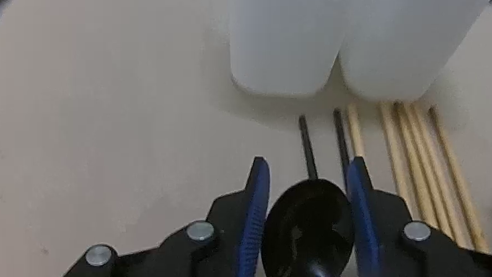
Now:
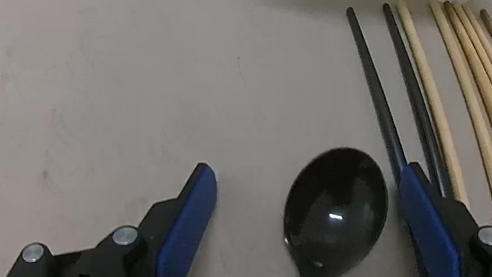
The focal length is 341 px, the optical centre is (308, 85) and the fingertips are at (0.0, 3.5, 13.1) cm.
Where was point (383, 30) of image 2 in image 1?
[331, 137]
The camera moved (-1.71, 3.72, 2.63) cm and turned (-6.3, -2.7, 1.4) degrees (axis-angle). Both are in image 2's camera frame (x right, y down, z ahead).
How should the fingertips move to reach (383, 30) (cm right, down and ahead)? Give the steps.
Same point in image 1: (331, 137)
Lens distortion: small
Without the rotation = (331, 137) rotated by (6.3, 2.7, -1.4) degrees = (348, 98)
Shift in y = 98 - 30 = 68 px
Pixels from centre = 98 - 85 = 13 px
Depth = (focal length * move down - pixels from centre * move ahead) / shift = (341 * 3.72 - 13 * 2.63) / 68 = (1268.52 - 34.19) / 68 = 1234.33 / 68 = 18.2 cm
Right of the camera = (x - centre x) * depth / focal length = (383 - 308) * 18.2 / 341 = 4.0 cm
Down from the camera = (y - centre y) * depth / focal length = (30 - 85) * 18.2 / 341 = -2.9 cm
From the fingertips = (right, down, depth) - fingertips = (4.0, -2.9, 18.2) - (0.0, 3.5, 13.1) = (4.0, -6.4, 5.1) cm
Between the fingers? no
